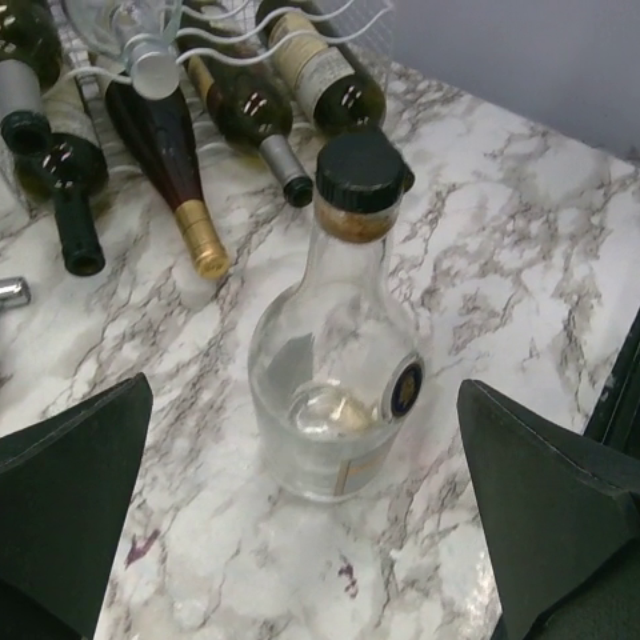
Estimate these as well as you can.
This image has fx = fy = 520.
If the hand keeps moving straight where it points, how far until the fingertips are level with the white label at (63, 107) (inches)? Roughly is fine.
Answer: About 14 inches
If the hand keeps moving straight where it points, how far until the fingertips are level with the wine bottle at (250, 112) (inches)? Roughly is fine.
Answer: About 15 inches
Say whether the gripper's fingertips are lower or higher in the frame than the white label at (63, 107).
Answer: Lower
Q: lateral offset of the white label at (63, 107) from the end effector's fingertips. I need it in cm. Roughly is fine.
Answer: Left 22 centimetres
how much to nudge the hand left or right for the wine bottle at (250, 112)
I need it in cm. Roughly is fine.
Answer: Left 6 centimetres
